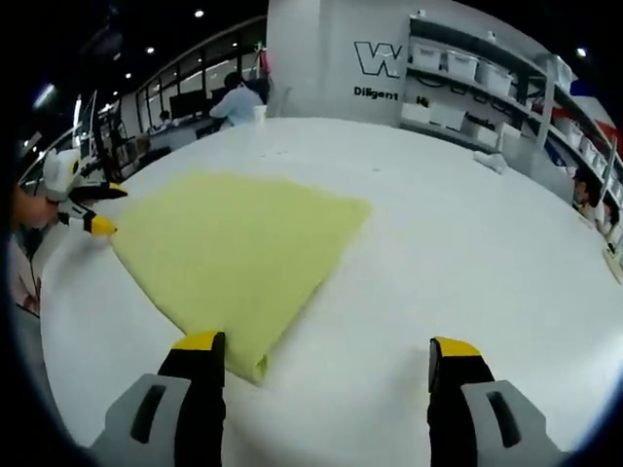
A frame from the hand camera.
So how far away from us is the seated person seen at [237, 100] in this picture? about 152.0cm
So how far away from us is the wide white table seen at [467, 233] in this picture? about 21.3cm
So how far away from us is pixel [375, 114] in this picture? about 201.0cm
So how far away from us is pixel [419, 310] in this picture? about 14.1cm
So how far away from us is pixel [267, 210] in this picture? about 22.7cm
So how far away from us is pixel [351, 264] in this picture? about 17.6cm
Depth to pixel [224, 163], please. about 37.4cm
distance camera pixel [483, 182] about 36.5cm
